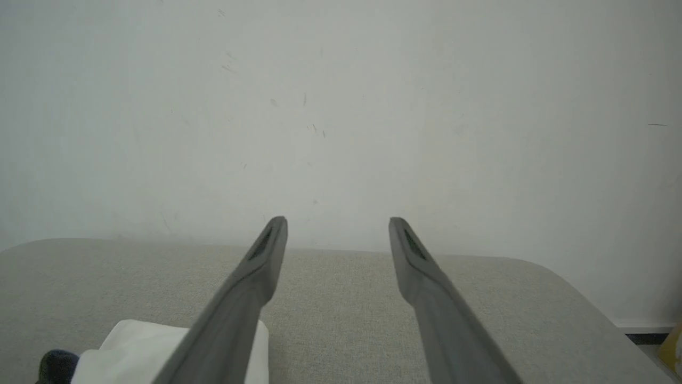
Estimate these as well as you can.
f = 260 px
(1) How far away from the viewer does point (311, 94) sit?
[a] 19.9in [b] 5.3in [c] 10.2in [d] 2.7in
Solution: [a]
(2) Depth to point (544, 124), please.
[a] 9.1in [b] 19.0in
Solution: [b]
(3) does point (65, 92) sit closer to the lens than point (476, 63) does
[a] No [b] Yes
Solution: [a]
